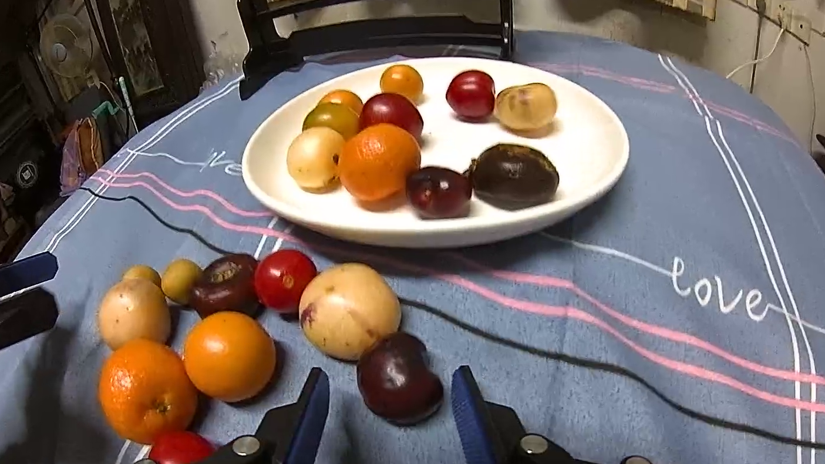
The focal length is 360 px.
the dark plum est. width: 2.6 cm.
